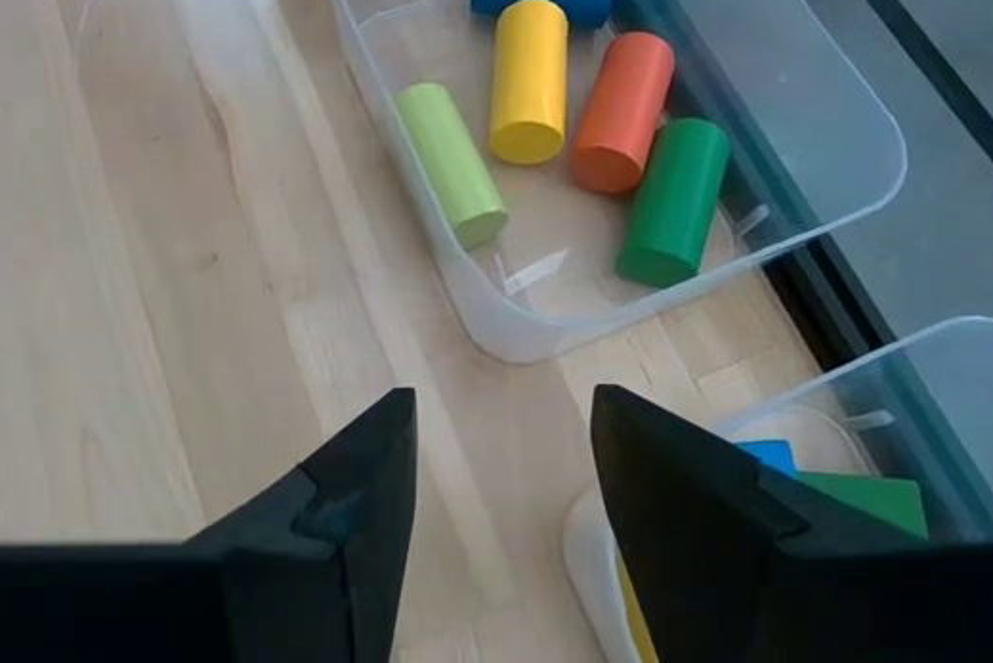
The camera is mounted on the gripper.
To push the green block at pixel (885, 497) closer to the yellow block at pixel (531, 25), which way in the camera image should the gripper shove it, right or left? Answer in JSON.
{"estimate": "left"}
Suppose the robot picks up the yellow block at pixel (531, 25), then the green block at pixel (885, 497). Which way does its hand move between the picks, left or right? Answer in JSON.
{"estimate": "right"}
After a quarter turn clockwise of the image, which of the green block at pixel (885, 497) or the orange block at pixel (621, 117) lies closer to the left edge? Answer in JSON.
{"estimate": "the green block"}
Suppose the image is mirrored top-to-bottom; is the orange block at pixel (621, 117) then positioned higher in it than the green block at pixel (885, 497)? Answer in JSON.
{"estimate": "no"}
